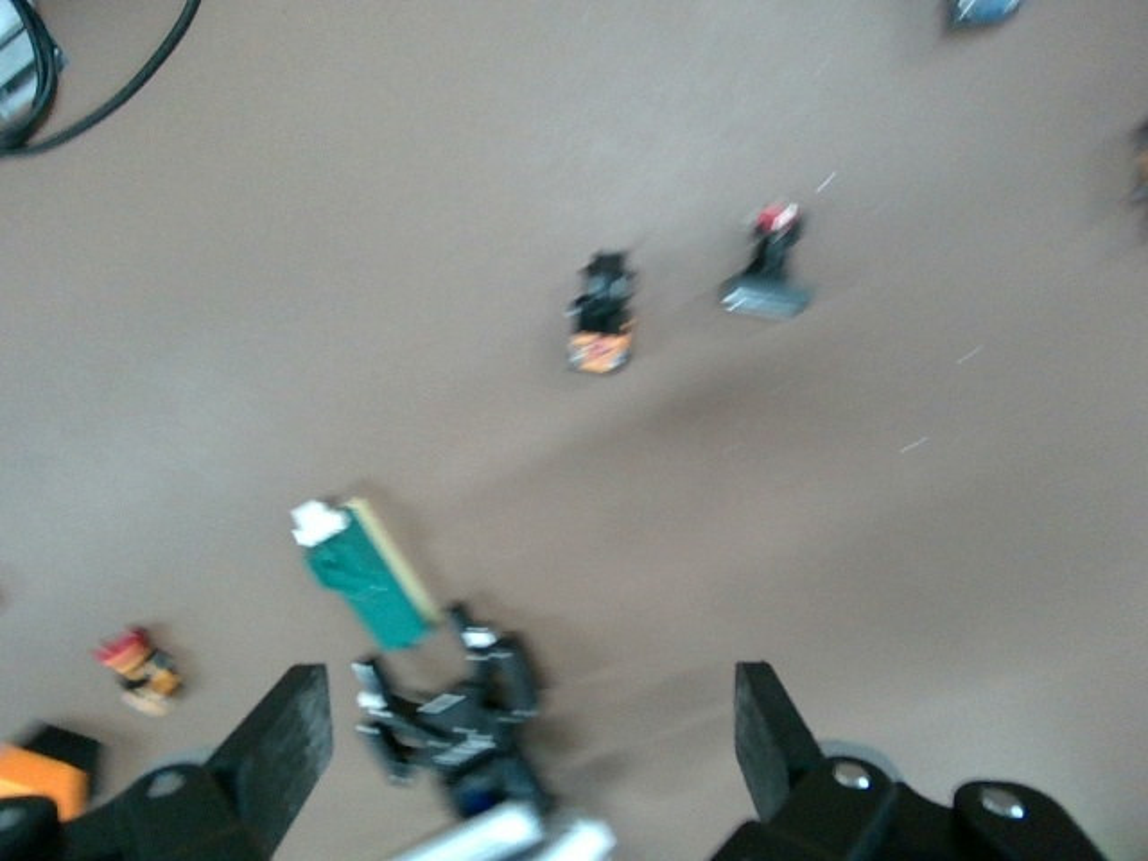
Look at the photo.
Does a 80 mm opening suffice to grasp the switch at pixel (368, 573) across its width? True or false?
True.

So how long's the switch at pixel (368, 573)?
13.4 cm.

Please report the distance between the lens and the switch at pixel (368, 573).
51.6 cm.

